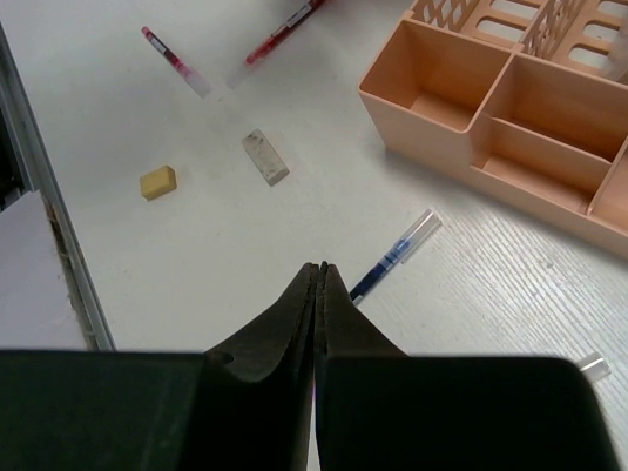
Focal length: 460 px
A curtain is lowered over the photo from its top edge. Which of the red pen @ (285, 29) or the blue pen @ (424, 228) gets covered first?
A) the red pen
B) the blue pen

A) the red pen

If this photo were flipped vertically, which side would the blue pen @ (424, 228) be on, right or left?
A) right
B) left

A) right

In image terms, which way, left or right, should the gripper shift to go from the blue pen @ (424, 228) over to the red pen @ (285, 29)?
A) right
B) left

B) left

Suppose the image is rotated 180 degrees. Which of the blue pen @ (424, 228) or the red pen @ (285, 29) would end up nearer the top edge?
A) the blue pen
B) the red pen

A) the blue pen

